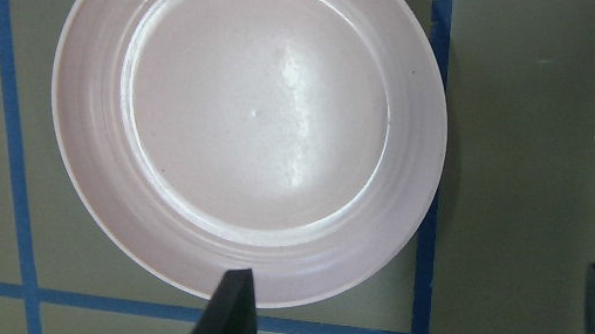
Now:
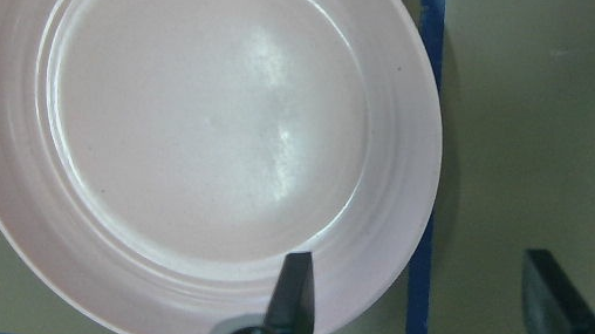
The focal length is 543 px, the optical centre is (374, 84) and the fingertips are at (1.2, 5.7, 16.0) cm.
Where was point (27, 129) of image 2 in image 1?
[104, 117]
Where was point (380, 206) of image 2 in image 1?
[394, 185]
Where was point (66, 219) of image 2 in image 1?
[132, 193]
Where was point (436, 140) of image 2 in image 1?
[442, 131]
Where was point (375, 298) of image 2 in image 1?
[387, 260]
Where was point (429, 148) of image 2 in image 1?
[436, 137]
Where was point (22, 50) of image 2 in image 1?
[104, 53]
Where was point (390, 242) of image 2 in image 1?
[403, 213]
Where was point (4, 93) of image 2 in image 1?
[87, 87]
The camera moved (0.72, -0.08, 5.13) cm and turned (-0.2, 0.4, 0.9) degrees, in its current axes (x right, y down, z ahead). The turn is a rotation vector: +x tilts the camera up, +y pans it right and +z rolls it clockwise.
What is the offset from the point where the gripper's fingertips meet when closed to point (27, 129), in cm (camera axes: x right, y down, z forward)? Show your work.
Match in image 1: (104, 117)
Lens distortion: small
With the camera's turn undone = (104, 117) rotated by (0.2, -0.4, -0.9) degrees = (100, 119)
Shift in x = 100 − 27 = 73 px
Pixels from centre = 100 − 374 = -274 px
Depth = (focal length × move right − pixels from centre × move ahead) ÷ shift = (543 × 0.72 − (-274) × 5.13) ÷ 73 = (390.96 − (-1405.62)) ÷ 73 = 1796.58 ÷ 73 = 24.6 cm
Right of the camera = (x − centre x) × depth ÷ focal length = (27 − 374) × 24.6 ÷ 543 = -15.7 cm
Down from the camera = (y − centre y) × depth ÷ focal length = (129 − 84) × 24.6 ÷ 543 = 2.0 cm
From the fingertips = (right, down, depth) − fingertips = (-15.7, 2.0, 24.6) − (1.2, 5.7, 16.0) = (-16.9, -3.7, 8.6) cm
Between the fingers? no
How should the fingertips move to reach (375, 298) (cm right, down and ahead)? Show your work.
Match in image 1: (387, 260)
Lens distortion: small
With the camera's turn undone = (387, 260) rotated by (0.2, -0.4, -0.9) degrees = (386, 258)
Shift in y = 258 − 298 = -40 px
Pixels from centre = 258 − 84 = 174 px
Depth = (focal length × move down − pixels from centre × move ahead) ÷ shift = (543 × (-0.08) − 174 × 5.13) ÷ (-40) = (-43.44 − 892.62) ÷ (-40) = -936.06 ÷ (-40) = 23.4 cm
Right of the camera = (x − centre x) × depth ÷ focal length = (375 − 374) × 23.4 ÷ 543 = 0.0 cm
Down from the camera = (y − centre y) × depth ÷ focal length = (298 − 84) × 23.4 ÷ 543 = 9.2 cm
From the fingertips = (right, down, depth) − fingertips = (0.0, 9.2, 23.4) − (1.2, 5.7, 16.0) = (-1.2, 3.5, 7.4) cm
Between the fingers? no
